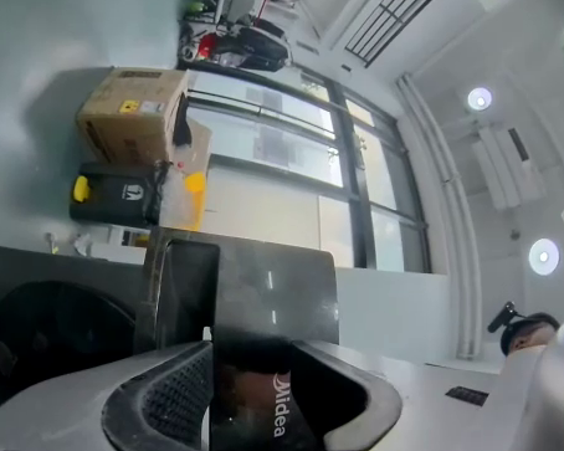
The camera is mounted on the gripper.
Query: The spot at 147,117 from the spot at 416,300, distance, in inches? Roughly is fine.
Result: 117 in
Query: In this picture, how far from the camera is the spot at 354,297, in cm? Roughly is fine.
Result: 159 cm
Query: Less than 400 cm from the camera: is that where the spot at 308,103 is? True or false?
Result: True
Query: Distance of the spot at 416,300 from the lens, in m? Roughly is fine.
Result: 2.02 m
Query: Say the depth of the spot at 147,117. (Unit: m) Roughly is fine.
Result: 0.65 m
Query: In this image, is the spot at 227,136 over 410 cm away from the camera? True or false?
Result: False
